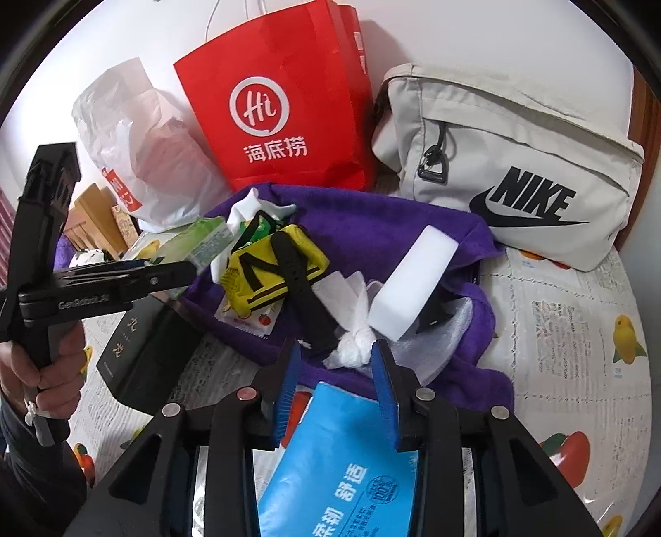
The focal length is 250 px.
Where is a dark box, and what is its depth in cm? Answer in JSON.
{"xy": [148, 351], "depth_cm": 18.0}
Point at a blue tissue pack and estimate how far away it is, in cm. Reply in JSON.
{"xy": [341, 480], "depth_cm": 10.3}
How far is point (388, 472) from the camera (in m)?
0.10
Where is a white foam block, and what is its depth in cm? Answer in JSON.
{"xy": [400, 300], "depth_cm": 15.9}
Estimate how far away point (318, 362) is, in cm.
20.3
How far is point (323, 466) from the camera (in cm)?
11.0
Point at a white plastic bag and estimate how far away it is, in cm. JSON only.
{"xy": [155, 178], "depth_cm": 29.2}
